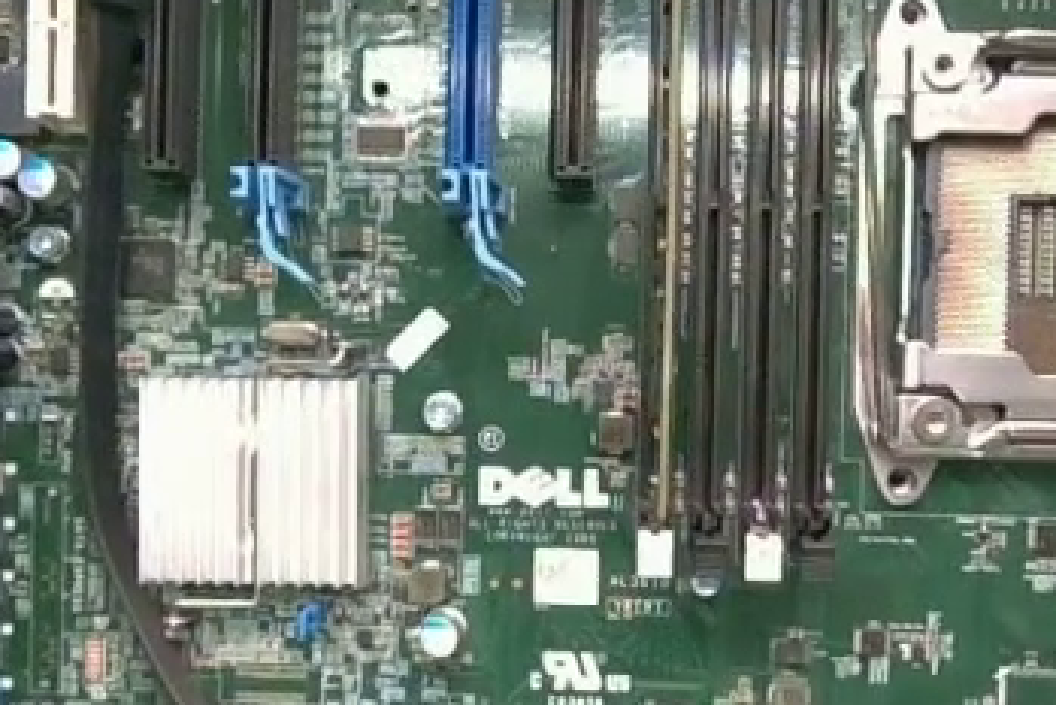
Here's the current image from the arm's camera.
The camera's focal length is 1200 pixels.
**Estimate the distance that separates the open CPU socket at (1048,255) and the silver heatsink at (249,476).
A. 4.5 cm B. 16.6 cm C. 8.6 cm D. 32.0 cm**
B

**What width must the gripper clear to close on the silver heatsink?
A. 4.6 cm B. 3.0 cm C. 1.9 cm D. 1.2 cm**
A

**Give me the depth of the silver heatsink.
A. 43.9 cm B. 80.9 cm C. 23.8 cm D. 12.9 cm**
C

